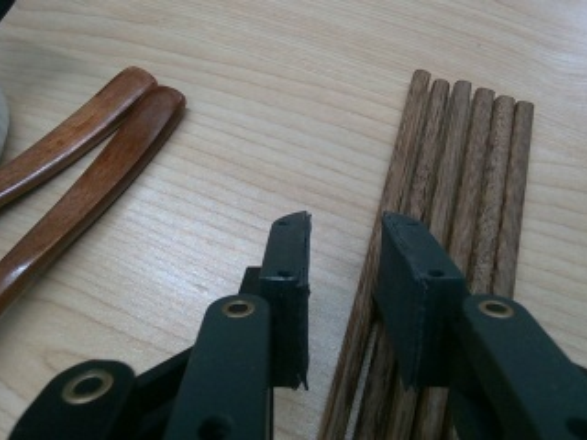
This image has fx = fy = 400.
How far does the camera sit from the spot at 448,48? Roughly is fine. Say it as you would aloud. one hundred seventy-two millimetres
Distance of the spot at 470,154 from the lens? Roughly is fine. Say it as you would aloud. one hundred thirty-three millimetres
Can you tell how far the spot at 66,120 is from the camera? Roughly is fine. Say it as you would aloud. one hundred forty-six millimetres
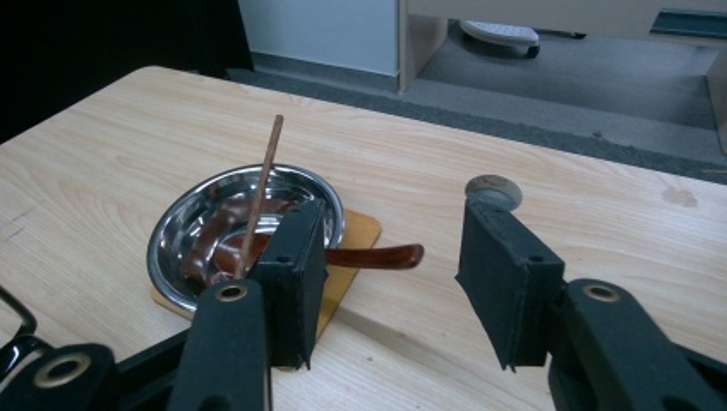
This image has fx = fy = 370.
How far does the camera sit from the spot at 722,281? Roughly is fine. Say it as you would aloud. two hundred sixty-one millimetres
Distance of the spot at 372,158 from the lens? Roughly is fine. Say it as you would aloud. three hundred eighty-one millimetres
Can you tell how far the spot at 213,233 is from the camera? Roughly is fine. Say it as you would aloud. two hundred ninety-two millimetres
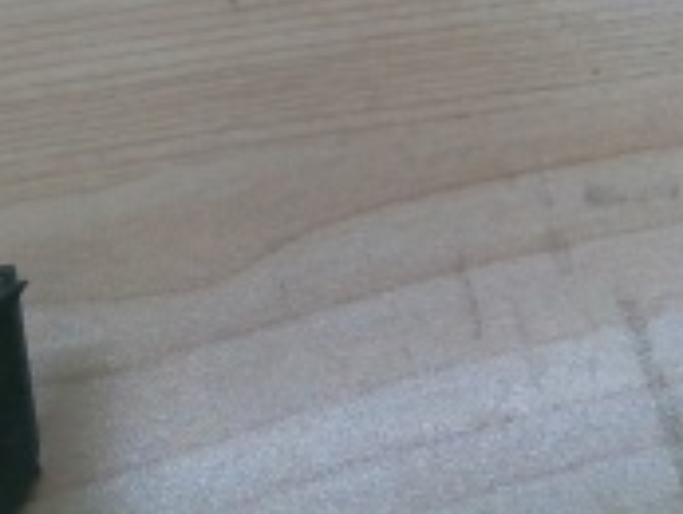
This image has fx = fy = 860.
How far does the camera sit from the spot at 148,191? Roughly is fine. Say it as you would aloud. one hundred thirteen millimetres
Distance of the spot at 384,310 from the lens? Roughly is fine. Say it as you would aloud. one hundred five millimetres
Can you tell how far the spot at 598,53 is from the camera? Roughly is fine. Say it as you would aloud. one hundred twenty-two millimetres
